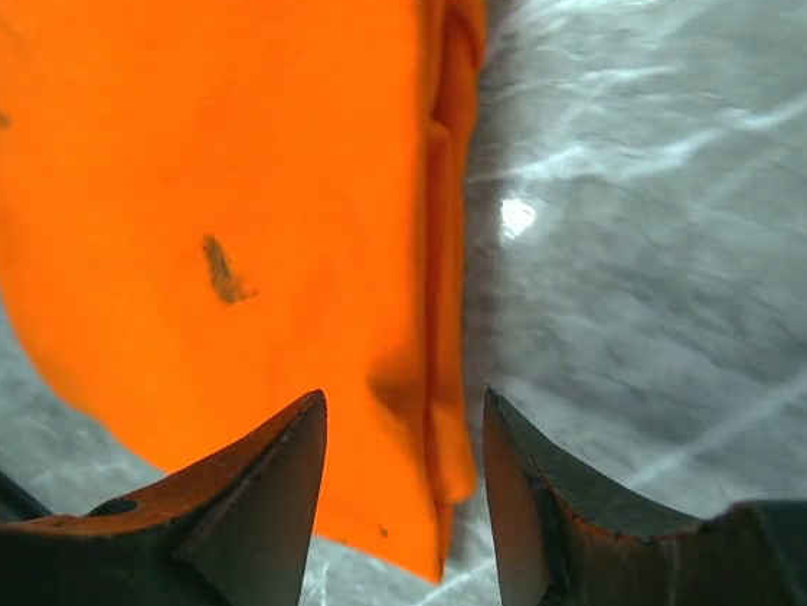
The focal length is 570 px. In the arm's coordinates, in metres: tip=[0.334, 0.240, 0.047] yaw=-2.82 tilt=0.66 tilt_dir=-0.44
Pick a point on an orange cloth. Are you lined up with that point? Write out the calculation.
Orange cloth: pixel (213, 181)
Spot straight below the gripper: (419, 391)
Offset right in the image ~ -0.068 m
Offset up in the image ~ 0.051 m
Image right, in the arm's axes = (cos(yaw), sin(yaw)) = (cos(-2.82), sin(-2.82)) = (-0.949, -0.316)
Image up, in the arm's axes = (-sin(yaw), cos(yaw)) = (0.316, -0.949)
Move = offset right * image right + offset up * image up = -0.068 * (-0.949, -0.316) + 0.051 * (0.316, -0.949) = (0.081, -0.027) m
Goal = tip + move = (0.334, 0.240) + (0.081, -0.027) = (0.415, 0.213) m
Length of the move = sqrt(0.081**2 + (-0.027)**2) = 0.085 m
Lined up (within 0.02 m)? 0.085 >= 0.02, so no
